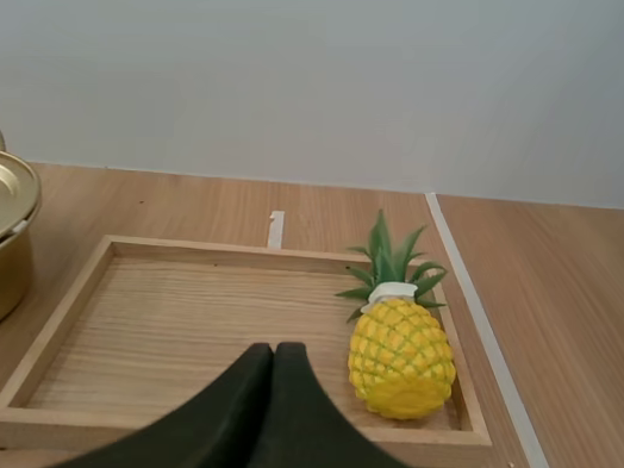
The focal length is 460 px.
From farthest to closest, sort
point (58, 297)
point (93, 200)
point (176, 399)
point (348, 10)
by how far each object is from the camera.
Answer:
point (93, 200) → point (348, 10) → point (58, 297) → point (176, 399)

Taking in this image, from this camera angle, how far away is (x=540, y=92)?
0.44m

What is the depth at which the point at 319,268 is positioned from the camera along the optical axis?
36.6 centimetres

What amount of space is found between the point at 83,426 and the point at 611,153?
0.53 metres

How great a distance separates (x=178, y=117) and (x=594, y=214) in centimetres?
46.0

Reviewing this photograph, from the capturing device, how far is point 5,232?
275 mm

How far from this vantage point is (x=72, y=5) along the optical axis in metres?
0.40

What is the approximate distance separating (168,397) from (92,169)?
0.31m

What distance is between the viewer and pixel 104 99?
0.45 metres

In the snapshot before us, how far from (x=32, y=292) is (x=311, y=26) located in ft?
1.02

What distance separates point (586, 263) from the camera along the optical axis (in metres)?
0.42

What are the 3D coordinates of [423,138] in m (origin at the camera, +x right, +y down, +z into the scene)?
(0.115, -0.098, 0.472)

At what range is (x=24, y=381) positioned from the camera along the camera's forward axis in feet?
0.83

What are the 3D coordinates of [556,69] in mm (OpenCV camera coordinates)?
(235, -158, 431)

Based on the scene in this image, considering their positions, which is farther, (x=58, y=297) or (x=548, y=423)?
(x=58, y=297)

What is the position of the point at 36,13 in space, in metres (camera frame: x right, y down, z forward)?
(-0.239, -0.192, 0.407)

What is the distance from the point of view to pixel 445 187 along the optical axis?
50.4 centimetres

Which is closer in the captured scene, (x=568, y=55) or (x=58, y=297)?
(x=58, y=297)

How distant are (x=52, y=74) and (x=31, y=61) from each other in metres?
0.02

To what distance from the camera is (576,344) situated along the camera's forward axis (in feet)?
1.10

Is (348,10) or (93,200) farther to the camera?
(93,200)

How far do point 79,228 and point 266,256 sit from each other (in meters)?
0.17

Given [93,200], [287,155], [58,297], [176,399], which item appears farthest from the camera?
[287,155]
